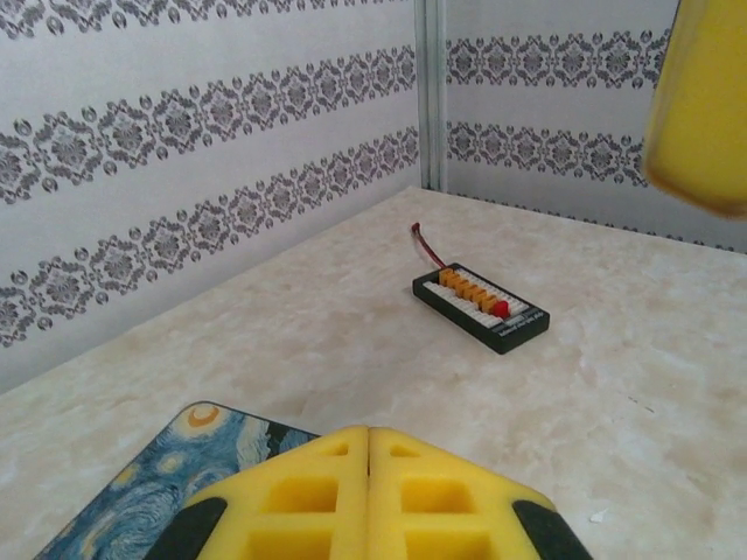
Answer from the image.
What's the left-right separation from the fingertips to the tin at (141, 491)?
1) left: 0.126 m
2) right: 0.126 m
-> 1
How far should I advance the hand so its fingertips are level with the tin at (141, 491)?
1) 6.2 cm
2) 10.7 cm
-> 2
